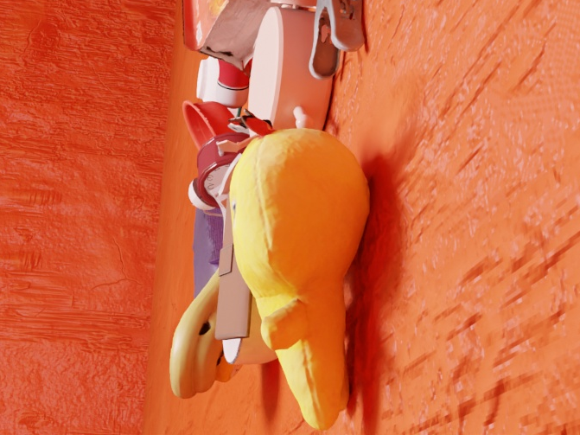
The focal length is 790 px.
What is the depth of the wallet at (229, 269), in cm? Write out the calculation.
Edges: (228, 195), (221, 339)
Physical span ≈ 11.2 cm
Span in pixels = √((228 − 221)² + (339 − 195)²) = 144 px
Depth = focal length × physical span / span in pixels = 790 × 11.2 / 144 = 61.4 cm
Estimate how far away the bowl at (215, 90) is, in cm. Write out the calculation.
Edges: (205, 58), (233, 114)
Physical span ≈ 9.5 cm
Span in pixels = √((233 − 205)² + (114 − 58)²) = 63 px
Depth = focal length × physical span / span in pixels = 790 × 9.5 / 63 = 119.1 cm
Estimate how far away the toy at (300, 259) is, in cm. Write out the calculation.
Edges: (310, 127), (310, 426)
Physical span ≈ 19.8 cm
Span in pixels = 426 − 127 = 299 px
Depth = focal length × physical span / span in pixels = 790 × 19.8 / 299 = 52.3 cm
